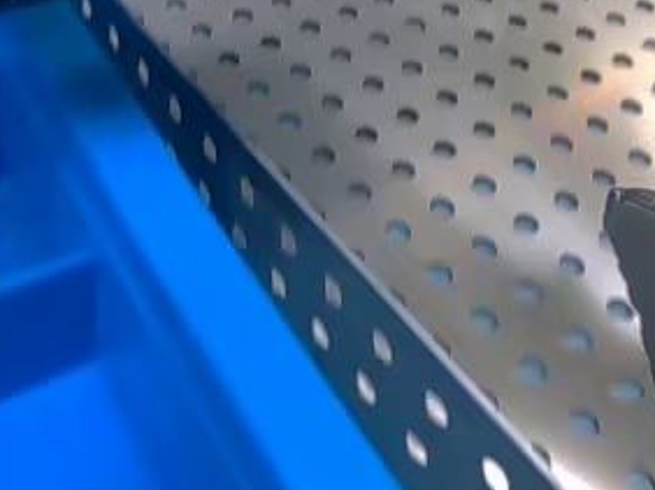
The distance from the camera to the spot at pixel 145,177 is 6 in.
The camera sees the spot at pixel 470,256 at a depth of 9 in.
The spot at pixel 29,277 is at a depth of 6 in.
